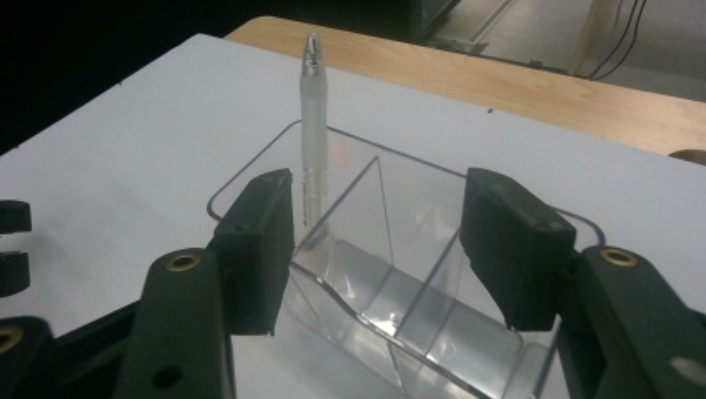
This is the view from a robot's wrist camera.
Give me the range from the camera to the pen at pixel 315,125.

About 15.2 cm

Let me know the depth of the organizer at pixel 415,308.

About 12.6 cm

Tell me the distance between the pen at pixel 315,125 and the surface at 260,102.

About 23.4 cm

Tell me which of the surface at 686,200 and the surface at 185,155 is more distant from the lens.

The surface at 185,155

